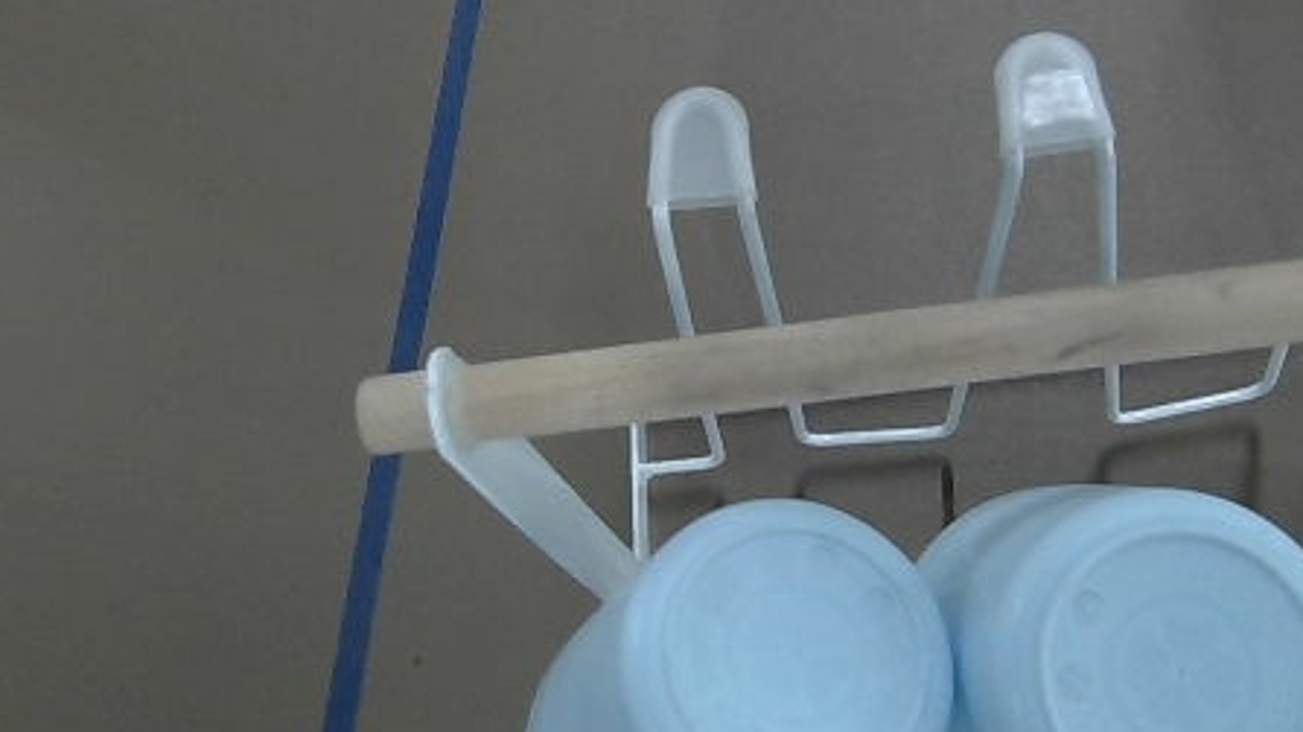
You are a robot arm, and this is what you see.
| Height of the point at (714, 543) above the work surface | 16 centimeters |
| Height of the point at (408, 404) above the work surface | 18 centimeters |
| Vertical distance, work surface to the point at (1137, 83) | 0 centimeters |
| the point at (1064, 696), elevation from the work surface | 16 centimeters |
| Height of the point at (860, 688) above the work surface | 16 centimeters |
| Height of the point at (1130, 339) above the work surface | 17 centimeters |
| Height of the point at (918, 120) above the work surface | 0 centimeters |
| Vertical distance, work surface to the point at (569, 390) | 17 centimeters |
